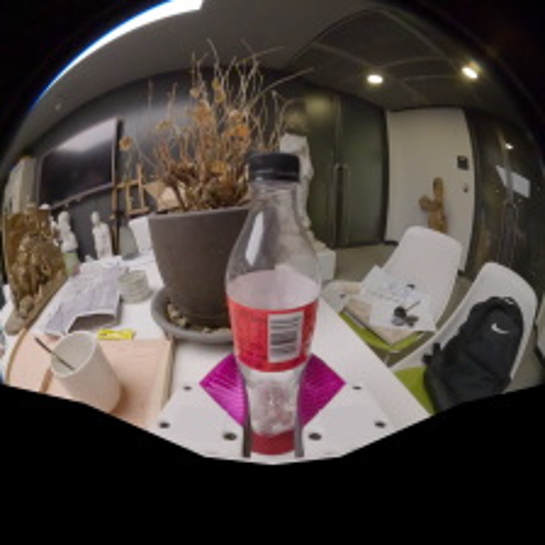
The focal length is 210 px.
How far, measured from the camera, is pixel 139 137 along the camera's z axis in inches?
62.46

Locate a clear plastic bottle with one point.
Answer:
(273, 293)

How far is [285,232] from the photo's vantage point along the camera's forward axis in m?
0.093

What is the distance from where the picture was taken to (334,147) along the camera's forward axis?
2.539 m

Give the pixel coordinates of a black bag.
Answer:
(478, 349)

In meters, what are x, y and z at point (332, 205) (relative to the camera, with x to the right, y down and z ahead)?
(0.829, -0.936, 2.853)

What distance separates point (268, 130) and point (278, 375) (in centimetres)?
257.3

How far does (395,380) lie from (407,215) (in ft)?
11.502

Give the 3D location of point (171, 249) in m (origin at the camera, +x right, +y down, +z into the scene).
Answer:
(-0.140, -0.030, 0.267)

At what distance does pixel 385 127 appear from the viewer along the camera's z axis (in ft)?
8.650

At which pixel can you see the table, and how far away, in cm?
(366, 366), 25.8 cm

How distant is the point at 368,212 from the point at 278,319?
137.94 inches

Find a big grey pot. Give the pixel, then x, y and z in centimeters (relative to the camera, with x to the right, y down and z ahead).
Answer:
(200, 259), at (-9.6, -1.6, 26.8)

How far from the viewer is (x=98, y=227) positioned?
1590 millimetres

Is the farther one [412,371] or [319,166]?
[319,166]

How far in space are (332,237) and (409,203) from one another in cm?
148.1

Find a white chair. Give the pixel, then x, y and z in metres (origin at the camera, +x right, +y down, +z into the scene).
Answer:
[419,263], at (0.731, -0.037, 0.882)

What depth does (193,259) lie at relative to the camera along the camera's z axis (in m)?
0.268

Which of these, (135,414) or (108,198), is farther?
(108,198)

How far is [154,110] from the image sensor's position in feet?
4.994

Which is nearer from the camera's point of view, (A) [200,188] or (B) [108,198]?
(A) [200,188]

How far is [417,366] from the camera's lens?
1.826 ft

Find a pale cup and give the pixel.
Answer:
(83, 371)
